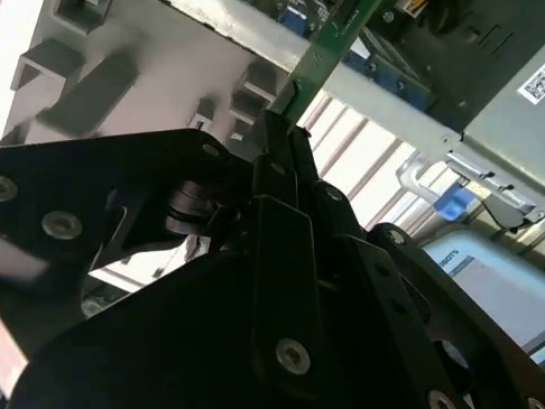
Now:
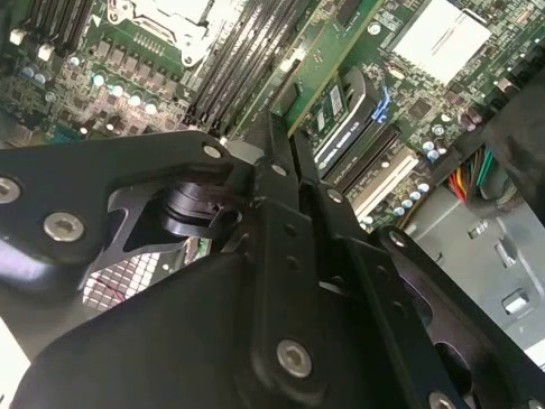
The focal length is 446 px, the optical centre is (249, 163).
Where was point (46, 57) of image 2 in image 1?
out of view
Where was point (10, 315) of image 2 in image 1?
on the gripper
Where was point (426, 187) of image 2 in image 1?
out of view
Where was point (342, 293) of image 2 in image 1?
on the gripper
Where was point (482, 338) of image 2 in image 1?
on the gripper
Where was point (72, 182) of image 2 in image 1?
on the gripper
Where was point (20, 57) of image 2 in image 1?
out of view
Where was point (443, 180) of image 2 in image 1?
out of view
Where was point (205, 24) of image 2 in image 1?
out of view
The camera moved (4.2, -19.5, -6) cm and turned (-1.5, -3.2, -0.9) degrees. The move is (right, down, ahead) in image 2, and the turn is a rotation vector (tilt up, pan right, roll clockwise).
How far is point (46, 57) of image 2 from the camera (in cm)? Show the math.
Match in image 1: out of view, so can't triangulate
Depth by eye ≈ 29.6 cm
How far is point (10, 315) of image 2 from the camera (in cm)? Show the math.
Match in image 1: it moves with the camera, so can't triangulate
Depth by eye ≈ 6.8 cm
